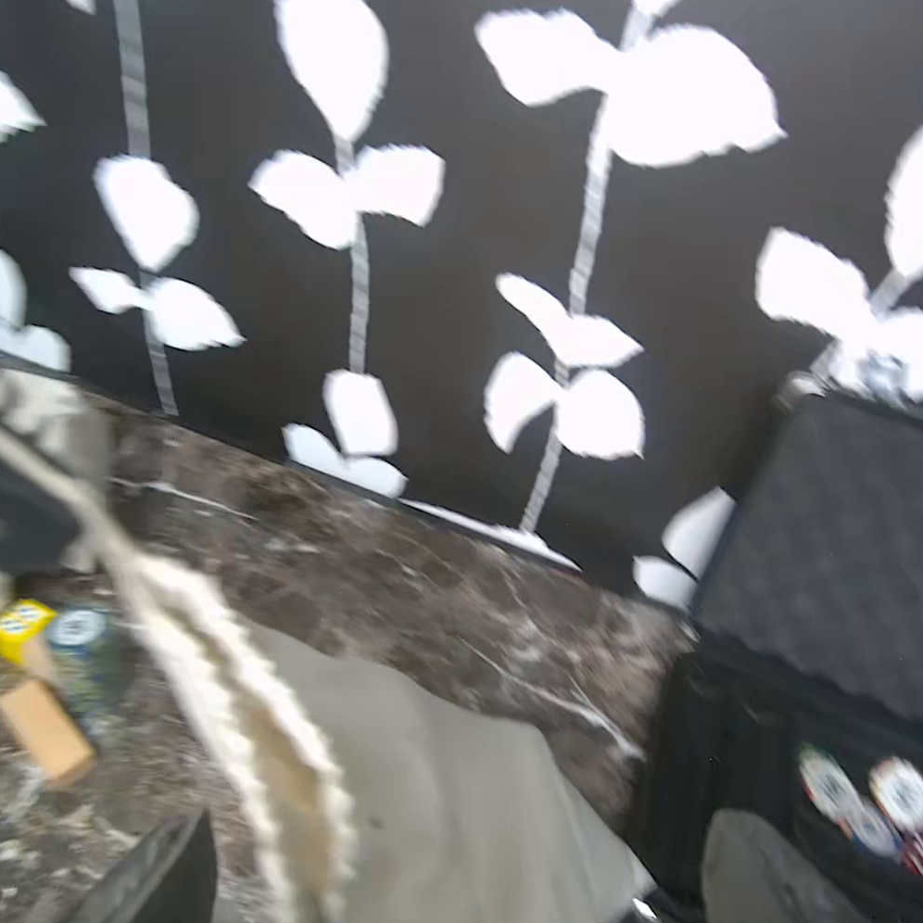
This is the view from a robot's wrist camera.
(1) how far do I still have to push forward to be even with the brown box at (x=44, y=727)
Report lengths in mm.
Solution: 227 millimeters
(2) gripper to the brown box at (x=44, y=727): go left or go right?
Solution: left
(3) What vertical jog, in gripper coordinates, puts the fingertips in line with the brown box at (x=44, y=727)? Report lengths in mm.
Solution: down 221 millimeters
